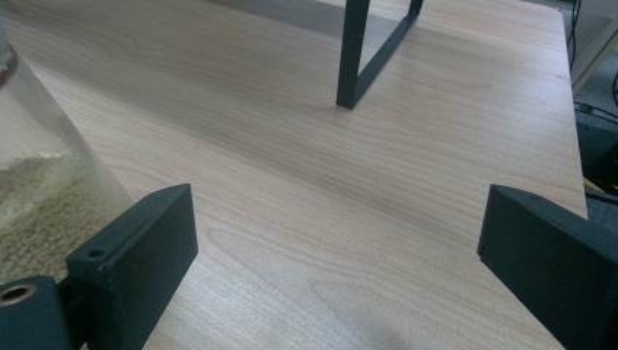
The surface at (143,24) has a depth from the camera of 28.0 cm.
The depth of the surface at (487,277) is 13.5 cm.
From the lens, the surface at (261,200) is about 15.5 cm away.
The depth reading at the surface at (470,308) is 12.5 cm.
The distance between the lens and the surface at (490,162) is 18.2 cm.
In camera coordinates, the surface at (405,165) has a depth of 17.7 cm.
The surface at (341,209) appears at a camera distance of 15.4 cm.
